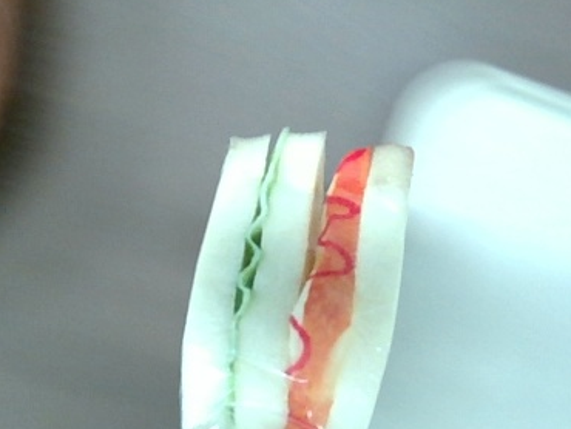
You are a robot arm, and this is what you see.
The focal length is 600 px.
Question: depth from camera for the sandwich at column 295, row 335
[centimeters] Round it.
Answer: 13

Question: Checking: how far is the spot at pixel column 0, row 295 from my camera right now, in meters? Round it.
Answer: 0.33

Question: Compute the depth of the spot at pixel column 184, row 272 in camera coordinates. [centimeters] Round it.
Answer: 31

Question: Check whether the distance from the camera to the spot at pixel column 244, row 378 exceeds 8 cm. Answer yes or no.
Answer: Yes

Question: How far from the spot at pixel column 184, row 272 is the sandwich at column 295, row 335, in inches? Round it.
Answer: 8

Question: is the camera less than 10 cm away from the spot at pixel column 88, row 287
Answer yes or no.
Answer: No

